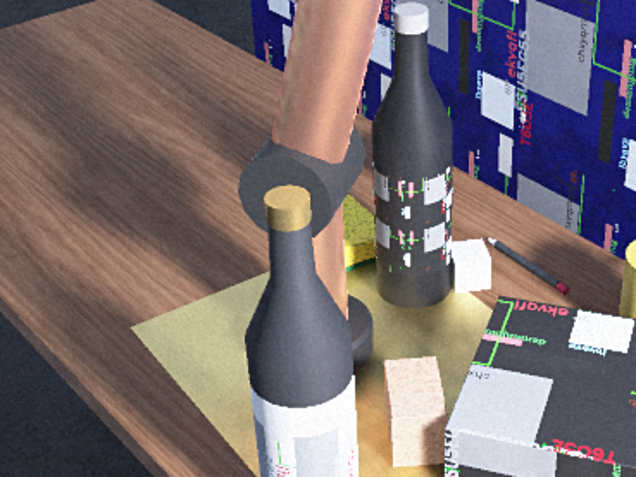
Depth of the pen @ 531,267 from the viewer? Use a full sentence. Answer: The distance between the lens and the pen @ 531,267 is 118.0 cm.
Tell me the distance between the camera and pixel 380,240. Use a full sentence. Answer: The range from the camera to pixel 380,240 is 112.4 cm.
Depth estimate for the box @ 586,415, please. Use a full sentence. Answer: From the lens, the box @ 586,415 is about 91.0 cm away.
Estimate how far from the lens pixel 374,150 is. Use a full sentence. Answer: From the viewpoint of this photo, pixel 374,150 is 107.5 cm away.
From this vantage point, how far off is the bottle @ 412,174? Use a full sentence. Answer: As far as I can tell, the bottle @ 412,174 is 106.0 cm from the camera.
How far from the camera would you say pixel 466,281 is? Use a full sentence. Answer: The range from the camera to pixel 466,281 is 115.7 cm.
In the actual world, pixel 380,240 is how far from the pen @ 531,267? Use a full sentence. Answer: Measured in 3D, the distance from pixel 380,240 to the pen @ 531,267 is 17.1 cm.
